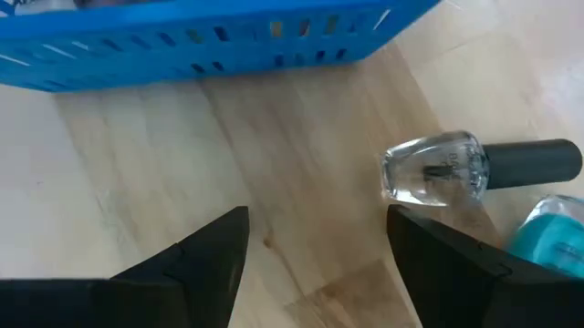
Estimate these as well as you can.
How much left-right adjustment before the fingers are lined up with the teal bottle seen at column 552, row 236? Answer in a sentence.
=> It comes to 7.3 cm right.
